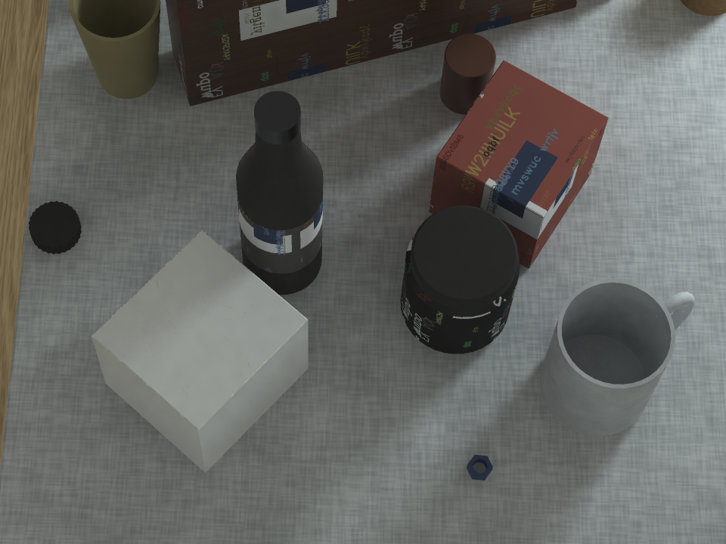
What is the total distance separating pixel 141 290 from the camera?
1244 mm

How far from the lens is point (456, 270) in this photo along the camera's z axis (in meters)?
1.255

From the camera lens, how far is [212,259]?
4.116 ft

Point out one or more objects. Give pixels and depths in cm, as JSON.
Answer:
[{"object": "cup", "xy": [125, 55], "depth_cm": 133.9}, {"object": "bottle", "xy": [280, 199], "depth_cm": 121.2}]

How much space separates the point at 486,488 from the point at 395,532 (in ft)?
0.241

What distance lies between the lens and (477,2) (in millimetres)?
1402

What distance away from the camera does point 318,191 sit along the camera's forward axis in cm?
123.0

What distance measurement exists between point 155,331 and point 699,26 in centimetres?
52.8

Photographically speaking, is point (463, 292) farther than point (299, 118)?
Yes

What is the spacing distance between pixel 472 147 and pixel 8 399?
384 millimetres

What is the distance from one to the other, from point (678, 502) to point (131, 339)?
1.342 ft

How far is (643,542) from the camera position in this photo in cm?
128.1

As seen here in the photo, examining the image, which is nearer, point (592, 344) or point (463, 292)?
point (463, 292)

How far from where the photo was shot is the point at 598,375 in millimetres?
1327

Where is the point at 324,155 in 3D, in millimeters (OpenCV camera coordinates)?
(-30, -91, 1398)

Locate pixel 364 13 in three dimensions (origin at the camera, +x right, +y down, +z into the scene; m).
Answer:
(0.001, -0.196, 1.365)

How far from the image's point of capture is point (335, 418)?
51.64 inches
